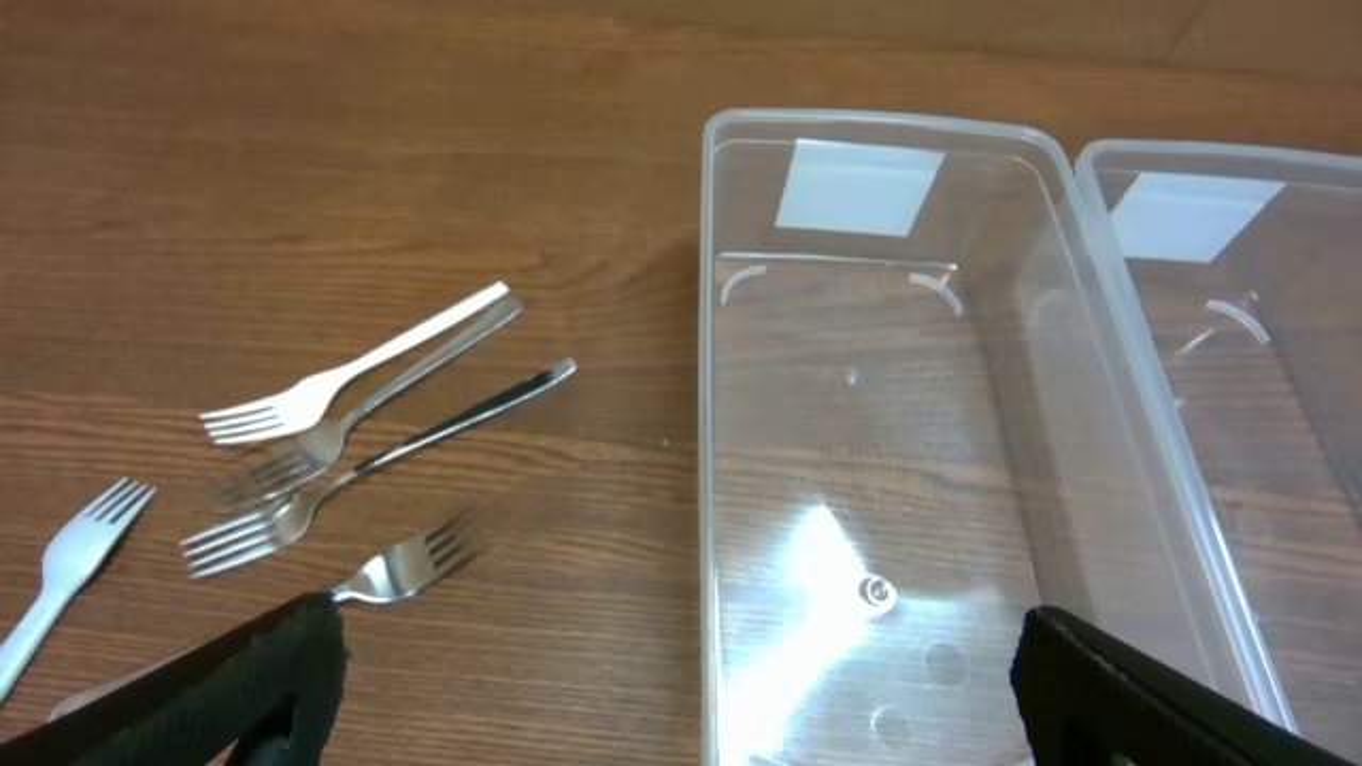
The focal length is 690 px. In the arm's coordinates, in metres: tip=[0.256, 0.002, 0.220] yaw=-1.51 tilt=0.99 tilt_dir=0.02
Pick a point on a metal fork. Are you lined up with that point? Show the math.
Metal fork: at (258, 533)
Spot straight below the gripper: (643, 739)
Offset right in the picture ≈ -0.185 m
Offset up in the picture ≈ 0.083 m
Picture right, in the arm's axes = (cos(yaw), sin(yaw)) = (cos(-1.51), sin(-1.51)) = (0.061, -0.998)
Picture up, in the arm's axes = (-sin(yaw), cos(yaw)) = (0.998, 0.061)
Move = offset right × picture right + offset up × picture up = -0.185 × (0.061, -0.998) + 0.083 × (0.998, 0.061) = (0.072, 0.190) m
New position = tip + move = (0.256, 0.002) + (0.072, 0.190) = (0.328, 0.192) m
Distance to move = √(0.072² + 0.190²) = 0.203 m
Lined up (within 0.02 m)? 0.203 ≥ 0.02, so no
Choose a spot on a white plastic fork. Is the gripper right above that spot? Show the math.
White plastic fork: at (286, 413)
Spot straight below the gripper: (643, 739)
Offset right in the picture ≈ -0.189 m
Offset up in the picture ≈ 0.146 m
Picture right, in the arm's axes = (cos(yaw), sin(yaw)) = (cos(-1.51), sin(-1.51)) = (0.061, -0.998)
Picture up, in the arm's axes = (-sin(yaw), cos(yaw)) = (0.998, 0.061)
Move = offset right × picture right + offset up × picture up = -0.189 × (0.061, -0.998) + 0.146 × (0.998, 0.061) = (0.134, 0.198) m
New position = tip + move = (0.256, 0.002) + (0.134, 0.198) = (0.390, 0.200) m
Distance to move = √(0.134² + 0.198²) = 0.239 m
Lined up (within 0.02 m)? 0.239 ≥ 0.02, so no
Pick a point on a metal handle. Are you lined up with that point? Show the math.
Metal handle: at (533, 386)
Spot straight below the gripper: (643, 739)
Offset right in the picture ≈ -0.066 m
Offset up in the picture ≈ 0.169 m
Picture right, in the arm's axes = (cos(yaw), sin(yaw)) = (cos(-1.51), sin(-1.51)) = (0.061, -0.998)
Picture up, in the arm's axes = (-sin(yaw), cos(yaw)) = (0.998, 0.061)
Move = offset right × picture right + offset up × picture up = -0.066 × (0.061, -0.998) + 0.169 × (0.998, 0.061) = (0.165, 0.076) m
New position = tip + move = (0.256, 0.002) + (0.165, 0.076) = (0.421, 0.078) m
Distance to move = √(0.165² + 0.076²) = 0.182 m
Lined up (within 0.02 m)? 0.182 ≥ 0.02, so no
